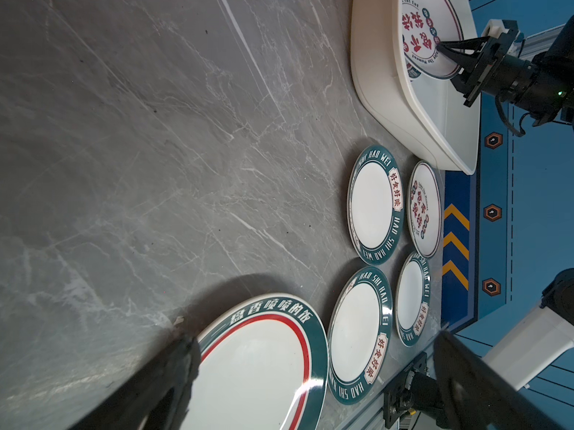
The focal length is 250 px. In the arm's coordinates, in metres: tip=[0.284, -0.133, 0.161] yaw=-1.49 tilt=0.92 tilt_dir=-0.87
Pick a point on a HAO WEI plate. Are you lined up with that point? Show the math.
HAO WEI plate: pixel (376, 195)
Going straight down, the gripper lands at: (174, 277)
Offset right in the picture: about 0.310 m
Offset up in the picture: about 0.071 m
Picture right, in the arm's axes = (cos(yaw), sin(yaw)) = (cos(-1.49), sin(-1.49)) = (0.081, -0.997)
Picture up, in the arm's axes = (-sin(yaw), cos(yaw)) = (0.997, 0.081)
Move = offset right * picture right + offset up * picture up = 0.310 * (0.081, -0.997) + 0.071 * (0.997, 0.081) = (0.096, -0.303) m
Target = tip + move = (0.284, -0.133) + (0.096, -0.303) = (0.380, -0.436) m
Length of the move = sqrt(0.096^2 + (-0.303)^2) = 0.318 m
Lined up (within 0.02 m)? 0.318 >= 0.02, so no
